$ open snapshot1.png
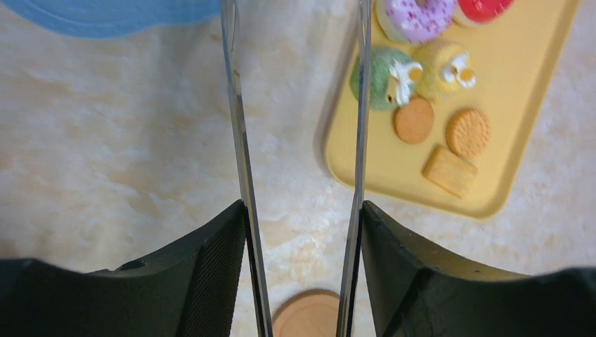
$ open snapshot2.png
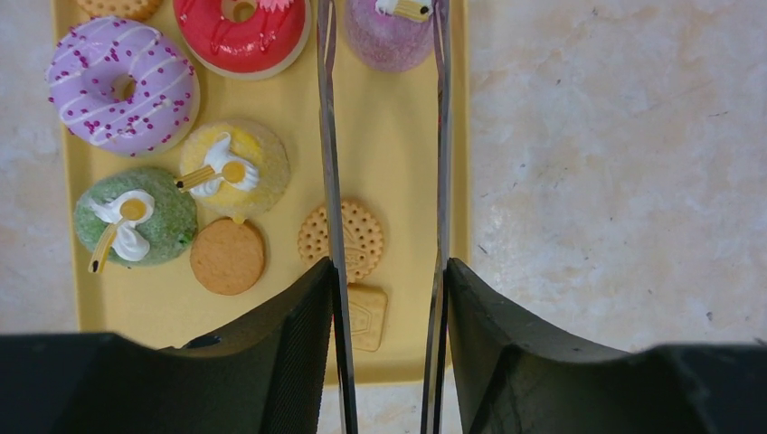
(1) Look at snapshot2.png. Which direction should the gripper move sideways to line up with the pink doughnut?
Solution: left
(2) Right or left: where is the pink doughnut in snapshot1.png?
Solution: right
